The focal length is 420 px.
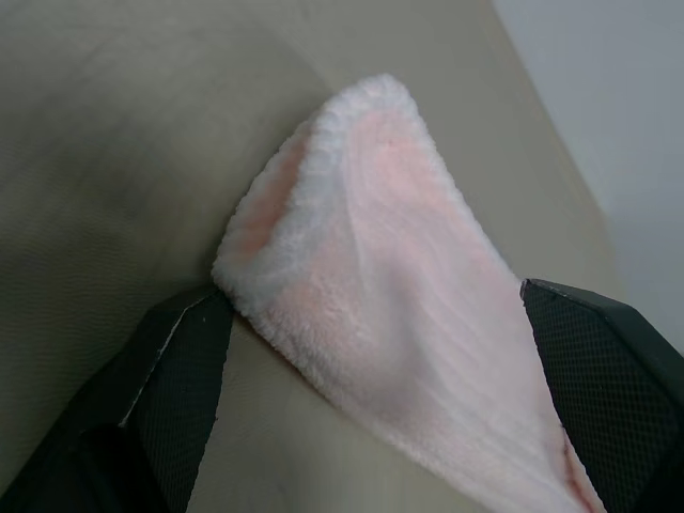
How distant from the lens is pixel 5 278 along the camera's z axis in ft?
0.227

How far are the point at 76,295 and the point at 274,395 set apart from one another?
4.7 cm

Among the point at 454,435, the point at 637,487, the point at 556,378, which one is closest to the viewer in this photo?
the point at 637,487

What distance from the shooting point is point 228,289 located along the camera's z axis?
0.086m

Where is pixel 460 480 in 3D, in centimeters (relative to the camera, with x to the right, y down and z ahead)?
(4.1, 7.8, 14.6)

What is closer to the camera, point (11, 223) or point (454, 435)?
point (11, 223)

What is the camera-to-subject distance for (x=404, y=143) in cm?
14.4

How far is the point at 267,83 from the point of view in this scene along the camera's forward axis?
0.408 ft

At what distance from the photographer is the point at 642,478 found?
62mm

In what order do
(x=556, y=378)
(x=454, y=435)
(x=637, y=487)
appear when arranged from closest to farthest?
(x=637, y=487) → (x=556, y=378) → (x=454, y=435)

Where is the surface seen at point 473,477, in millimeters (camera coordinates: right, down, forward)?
(47, 78, 149)

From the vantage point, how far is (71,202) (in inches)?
3.09

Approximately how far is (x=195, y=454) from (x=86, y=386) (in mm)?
24

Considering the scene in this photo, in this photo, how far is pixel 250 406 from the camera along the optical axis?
93 millimetres

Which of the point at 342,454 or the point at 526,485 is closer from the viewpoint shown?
the point at 342,454

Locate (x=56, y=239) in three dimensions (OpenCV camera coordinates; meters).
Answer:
(-0.052, -0.003, 0.076)

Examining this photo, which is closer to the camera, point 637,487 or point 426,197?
point 637,487

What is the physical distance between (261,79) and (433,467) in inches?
5.29

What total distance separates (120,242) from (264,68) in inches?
2.79

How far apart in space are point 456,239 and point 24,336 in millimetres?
145

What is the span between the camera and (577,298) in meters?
0.080

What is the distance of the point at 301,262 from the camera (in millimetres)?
92

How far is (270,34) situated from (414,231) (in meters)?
0.081
